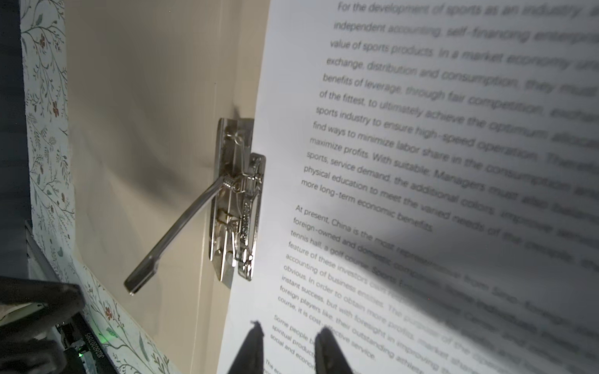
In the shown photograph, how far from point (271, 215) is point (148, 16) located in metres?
0.164

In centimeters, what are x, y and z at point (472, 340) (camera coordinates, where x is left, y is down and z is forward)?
(-6.4, 5.4, 9.7)

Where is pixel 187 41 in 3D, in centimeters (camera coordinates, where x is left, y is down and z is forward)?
(7.1, -8.6, 16.4)

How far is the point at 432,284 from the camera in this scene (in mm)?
103

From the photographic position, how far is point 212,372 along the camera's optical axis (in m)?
0.188

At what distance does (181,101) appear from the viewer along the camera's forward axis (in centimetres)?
17.3

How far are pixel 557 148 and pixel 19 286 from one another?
0.778 feet

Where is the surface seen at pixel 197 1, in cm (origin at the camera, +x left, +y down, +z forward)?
(6.1, -10.3, 15.6)

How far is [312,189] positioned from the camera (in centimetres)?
12.6

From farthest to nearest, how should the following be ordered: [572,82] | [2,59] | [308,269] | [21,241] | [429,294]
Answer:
[21,241]
[2,59]
[308,269]
[429,294]
[572,82]

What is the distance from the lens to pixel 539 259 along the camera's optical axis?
0.280ft

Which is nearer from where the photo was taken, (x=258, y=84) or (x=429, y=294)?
(x=429, y=294)

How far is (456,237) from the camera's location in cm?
9.7

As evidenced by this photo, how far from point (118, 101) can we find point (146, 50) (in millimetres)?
58

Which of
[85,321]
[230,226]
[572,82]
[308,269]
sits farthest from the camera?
[85,321]

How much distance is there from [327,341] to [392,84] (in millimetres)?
91

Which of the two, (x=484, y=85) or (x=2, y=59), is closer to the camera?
(x=484, y=85)

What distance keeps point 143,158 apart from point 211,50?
108 mm

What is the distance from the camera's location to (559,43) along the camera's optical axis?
0.079 m

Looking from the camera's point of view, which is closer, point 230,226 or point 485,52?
point 485,52

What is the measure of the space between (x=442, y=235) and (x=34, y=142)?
1.730 ft

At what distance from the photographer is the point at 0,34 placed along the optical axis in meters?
0.362

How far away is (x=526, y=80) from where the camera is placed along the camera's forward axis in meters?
0.083
